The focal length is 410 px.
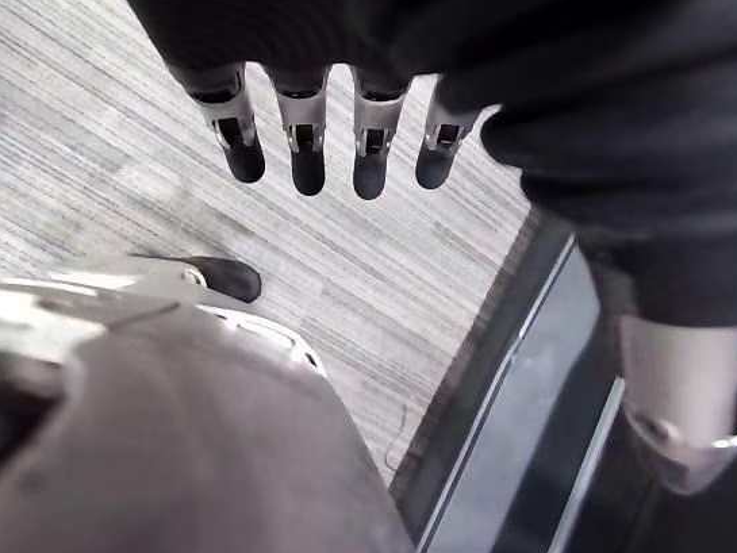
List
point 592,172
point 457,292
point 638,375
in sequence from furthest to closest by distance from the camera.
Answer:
point 457,292 → point 638,375 → point 592,172

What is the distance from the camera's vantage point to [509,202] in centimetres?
68.2

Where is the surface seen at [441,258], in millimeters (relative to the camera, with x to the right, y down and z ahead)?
(114, -27, 647)

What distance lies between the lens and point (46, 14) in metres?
0.483

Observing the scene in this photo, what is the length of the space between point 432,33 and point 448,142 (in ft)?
0.293

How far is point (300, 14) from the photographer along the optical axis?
70 millimetres

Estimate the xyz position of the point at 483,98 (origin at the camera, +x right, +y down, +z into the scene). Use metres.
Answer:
(0.019, -0.029, 0.069)

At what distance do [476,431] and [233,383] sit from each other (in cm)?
46.9

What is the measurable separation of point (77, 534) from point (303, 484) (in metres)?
0.047

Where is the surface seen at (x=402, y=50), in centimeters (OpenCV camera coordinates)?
(0.6, -3.7, 7.0)

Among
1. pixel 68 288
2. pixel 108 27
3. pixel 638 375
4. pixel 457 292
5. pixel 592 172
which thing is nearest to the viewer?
pixel 592 172

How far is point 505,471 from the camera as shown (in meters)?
0.530

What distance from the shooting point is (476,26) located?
0.059m

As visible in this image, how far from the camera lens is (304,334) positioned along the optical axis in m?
0.583

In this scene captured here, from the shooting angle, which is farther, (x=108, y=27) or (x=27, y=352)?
(x=108, y=27)

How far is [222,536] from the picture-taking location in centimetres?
7.7

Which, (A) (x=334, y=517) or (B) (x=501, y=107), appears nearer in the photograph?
(B) (x=501, y=107)

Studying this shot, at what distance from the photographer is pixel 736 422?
0.080m

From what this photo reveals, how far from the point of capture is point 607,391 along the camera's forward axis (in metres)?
0.575

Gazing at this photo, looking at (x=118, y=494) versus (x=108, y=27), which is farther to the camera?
(x=108, y=27)

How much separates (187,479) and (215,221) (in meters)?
0.504

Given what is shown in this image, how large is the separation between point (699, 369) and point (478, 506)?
527mm

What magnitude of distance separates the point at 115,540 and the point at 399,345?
56.9 cm
